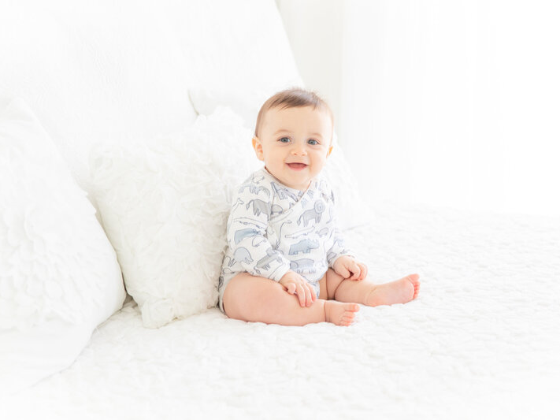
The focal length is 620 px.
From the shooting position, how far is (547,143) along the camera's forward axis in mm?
2401

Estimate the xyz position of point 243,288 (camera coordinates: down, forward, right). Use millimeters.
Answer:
(153, 1199, -70)

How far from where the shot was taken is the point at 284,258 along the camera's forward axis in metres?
1.25

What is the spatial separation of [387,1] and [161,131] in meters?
1.45

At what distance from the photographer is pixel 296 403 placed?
2.80 feet

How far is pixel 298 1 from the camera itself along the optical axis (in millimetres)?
2732

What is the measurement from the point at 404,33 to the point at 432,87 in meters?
0.25

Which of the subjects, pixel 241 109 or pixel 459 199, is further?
pixel 459 199

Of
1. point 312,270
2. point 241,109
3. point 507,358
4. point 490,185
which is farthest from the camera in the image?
point 490,185

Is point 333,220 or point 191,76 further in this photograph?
point 191,76

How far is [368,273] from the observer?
4.53ft

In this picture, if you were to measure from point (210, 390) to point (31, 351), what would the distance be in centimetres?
29

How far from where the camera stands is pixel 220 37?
1.84m

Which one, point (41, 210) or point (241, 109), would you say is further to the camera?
point (241, 109)

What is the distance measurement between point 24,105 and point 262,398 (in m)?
0.71

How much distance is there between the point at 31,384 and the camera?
3.09 feet

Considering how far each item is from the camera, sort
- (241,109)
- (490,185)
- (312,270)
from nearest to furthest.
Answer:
(312,270) < (241,109) < (490,185)

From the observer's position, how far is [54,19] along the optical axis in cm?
137

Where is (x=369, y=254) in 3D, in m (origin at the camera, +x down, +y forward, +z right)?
(0.11, 1.51, 0.22)

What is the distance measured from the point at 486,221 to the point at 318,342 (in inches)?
33.3

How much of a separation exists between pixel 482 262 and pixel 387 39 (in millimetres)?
1461

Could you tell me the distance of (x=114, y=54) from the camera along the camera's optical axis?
1453 mm

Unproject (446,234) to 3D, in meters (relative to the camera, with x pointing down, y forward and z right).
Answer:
(0.06, 1.61, 0.43)
